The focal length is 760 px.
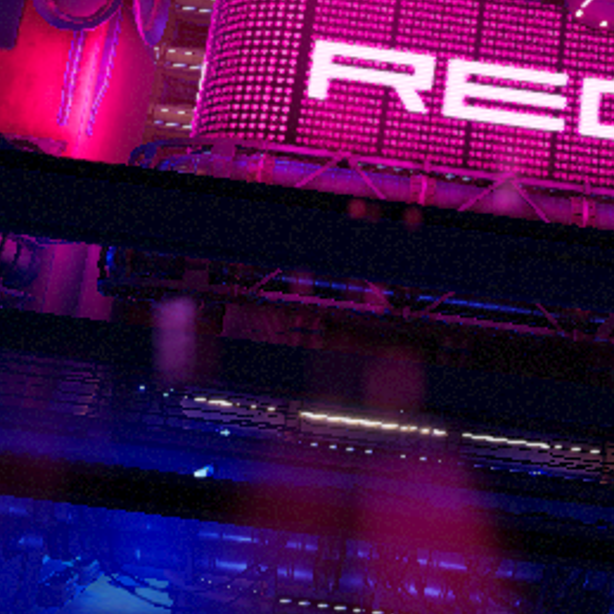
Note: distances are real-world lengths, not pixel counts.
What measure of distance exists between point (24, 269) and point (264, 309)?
12.2m

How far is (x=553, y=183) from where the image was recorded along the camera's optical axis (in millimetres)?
22588

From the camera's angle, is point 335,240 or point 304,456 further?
point 304,456

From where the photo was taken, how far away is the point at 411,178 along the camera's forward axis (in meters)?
23.0

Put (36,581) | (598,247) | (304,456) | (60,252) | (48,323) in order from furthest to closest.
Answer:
1. (60,252)
2. (36,581)
3. (304,456)
4. (48,323)
5. (598,247)

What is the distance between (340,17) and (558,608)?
19104 mm

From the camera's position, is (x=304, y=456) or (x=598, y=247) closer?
(x=598, y=247)

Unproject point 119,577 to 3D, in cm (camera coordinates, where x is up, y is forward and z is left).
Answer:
(-1237, 3719, 853)

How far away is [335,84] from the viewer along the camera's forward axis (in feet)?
80.9

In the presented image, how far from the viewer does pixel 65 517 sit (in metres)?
13.7

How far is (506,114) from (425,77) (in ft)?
9.74

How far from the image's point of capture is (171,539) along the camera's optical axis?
1307 cm

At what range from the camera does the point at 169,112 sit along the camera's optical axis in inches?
2191

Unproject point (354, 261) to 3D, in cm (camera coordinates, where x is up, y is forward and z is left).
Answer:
(6, 92, -6)

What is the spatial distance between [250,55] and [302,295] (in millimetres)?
8378

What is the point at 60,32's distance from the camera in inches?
1376

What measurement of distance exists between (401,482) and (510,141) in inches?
606

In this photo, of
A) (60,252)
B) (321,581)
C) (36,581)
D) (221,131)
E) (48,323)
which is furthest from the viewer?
(60,252)

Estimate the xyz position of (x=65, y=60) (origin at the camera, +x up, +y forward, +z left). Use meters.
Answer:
(11.37, 34.78, 10.94)

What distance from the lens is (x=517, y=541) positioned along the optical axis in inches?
36.7

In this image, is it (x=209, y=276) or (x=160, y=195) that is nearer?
(x=160, y=195)

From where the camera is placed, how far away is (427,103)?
24.5m

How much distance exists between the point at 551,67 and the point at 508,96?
1.82 m
